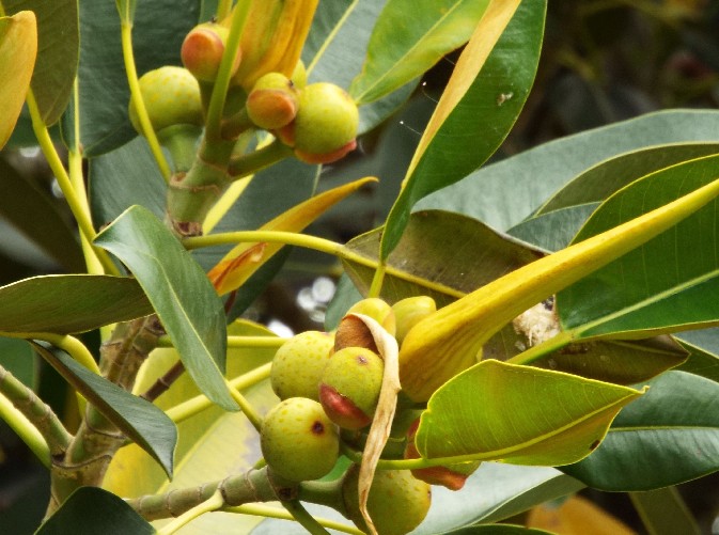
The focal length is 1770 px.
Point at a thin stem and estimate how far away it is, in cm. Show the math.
Location: (65, 183)
Edge pixels: (29, 91), (110, 272)
Size in pixels = √((110 − 29)² + (272 − 91)²) = 198 px
Real size ≈ 5.1 cm
Distance from the camera = focal length × real size / size in pixels = 1770 × 5.1 / 198 = 45.6 cm
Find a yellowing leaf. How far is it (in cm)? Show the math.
Location: (265, 252)
Edge pixels: (214, 284), (372, 177)
Size in pixels = √((372 − 214)² + (284 − 177)²) = 191 px
Real size ≈ 5.0 cm
Distance from the camera = focal length × real size / size in pixels = 1770 × 5.0 / 191 = 46.3 cm
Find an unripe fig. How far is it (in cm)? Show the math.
Location: (299, 440)
Edge pixels: (280, 402), (317, 478)
Size in pixels = √((317 − 280)² + (478 − 402)²) = 85 px
Real size ≈ 1.9 cm
Distance from the camera = focal length × real size / size in pixels = 1770 × 1.9 / 85 = 39.6 cm
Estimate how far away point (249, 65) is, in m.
0.45
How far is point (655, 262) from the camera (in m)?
0.40
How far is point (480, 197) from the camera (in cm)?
56.5
